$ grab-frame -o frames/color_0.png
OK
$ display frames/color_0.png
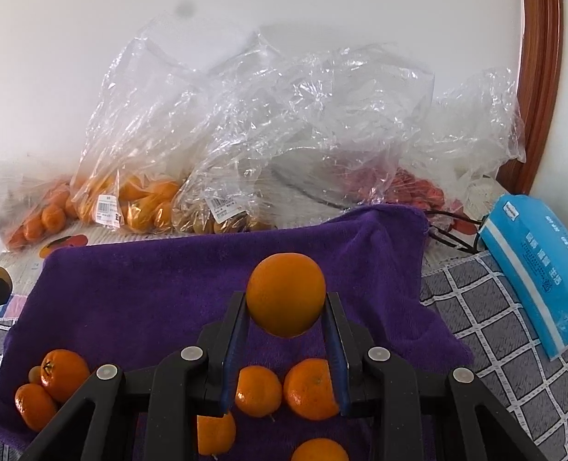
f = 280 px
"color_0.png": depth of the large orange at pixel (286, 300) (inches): 4.0
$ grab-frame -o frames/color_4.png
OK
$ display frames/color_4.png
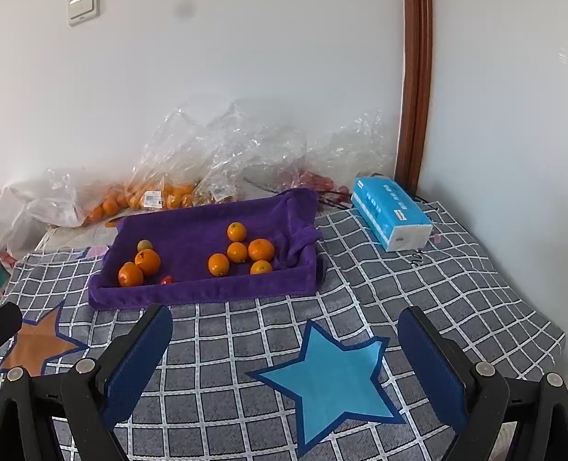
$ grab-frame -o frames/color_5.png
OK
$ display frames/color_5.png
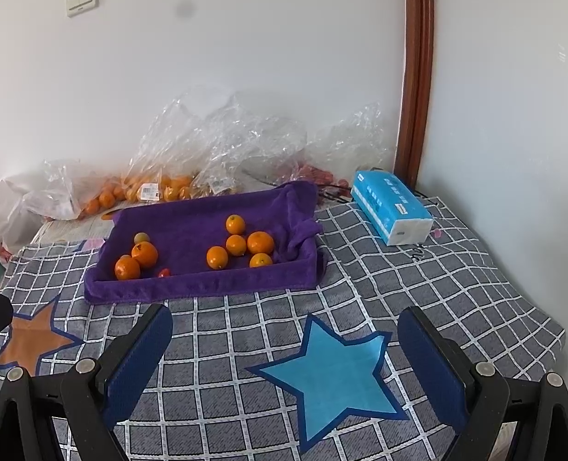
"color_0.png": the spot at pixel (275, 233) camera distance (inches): 9.7
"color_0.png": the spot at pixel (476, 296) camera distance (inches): 8.1
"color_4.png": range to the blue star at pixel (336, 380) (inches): 11.0
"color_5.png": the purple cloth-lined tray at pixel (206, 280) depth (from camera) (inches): 14.3
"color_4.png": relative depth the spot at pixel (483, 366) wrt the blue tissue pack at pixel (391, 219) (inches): -14.4
